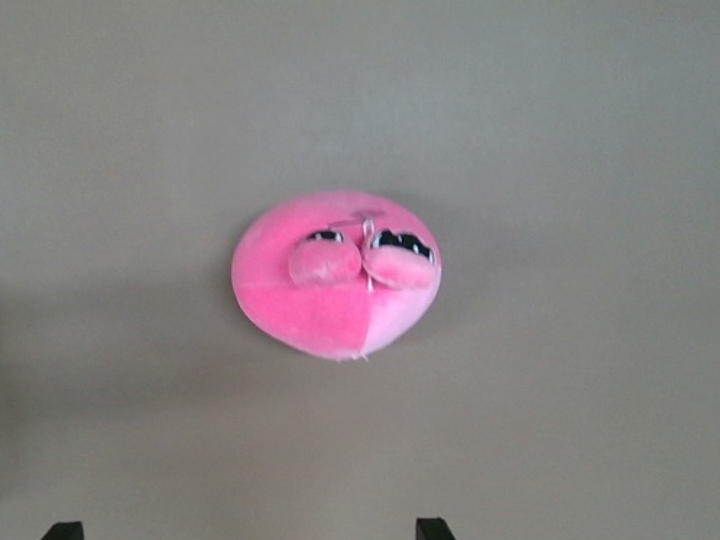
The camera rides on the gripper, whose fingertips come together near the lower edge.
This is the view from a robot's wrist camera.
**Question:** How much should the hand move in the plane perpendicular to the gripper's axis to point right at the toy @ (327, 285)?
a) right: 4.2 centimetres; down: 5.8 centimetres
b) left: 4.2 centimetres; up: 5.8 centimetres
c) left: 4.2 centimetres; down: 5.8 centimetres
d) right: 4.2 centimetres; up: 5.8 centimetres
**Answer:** d

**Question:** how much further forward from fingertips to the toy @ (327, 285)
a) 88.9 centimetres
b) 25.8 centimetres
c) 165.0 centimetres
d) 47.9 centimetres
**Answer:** b

